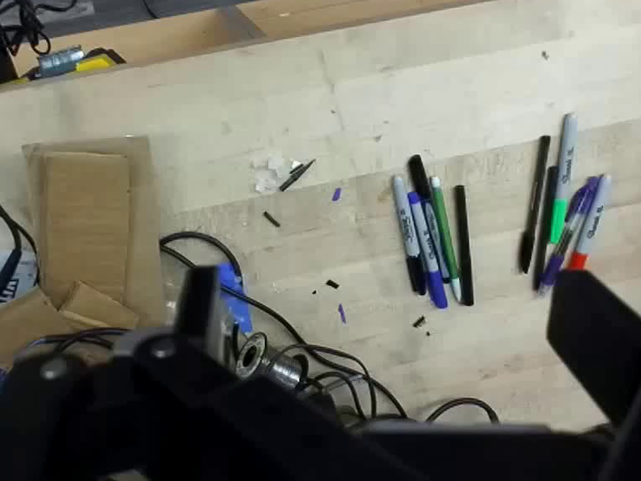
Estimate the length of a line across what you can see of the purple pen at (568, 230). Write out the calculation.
Actual size ≈ 13.4 cm
Edge pixels: (542, 294), (591, 177)
Size in pixels = √((591 - 542)² + (294 - 177)²) = 127 px
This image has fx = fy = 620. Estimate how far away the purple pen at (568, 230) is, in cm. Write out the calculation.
Depth = focal length · actual size / size in pixels = 620 · 13.4 / 127 = 65.4 cm
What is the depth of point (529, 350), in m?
0.703
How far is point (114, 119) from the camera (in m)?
0.536
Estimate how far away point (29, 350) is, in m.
0.554
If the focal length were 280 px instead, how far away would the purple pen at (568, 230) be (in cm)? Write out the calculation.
Depth = focal length · actual size / size in pixels = 280 · 13.4 / 127 = 29.5 cm
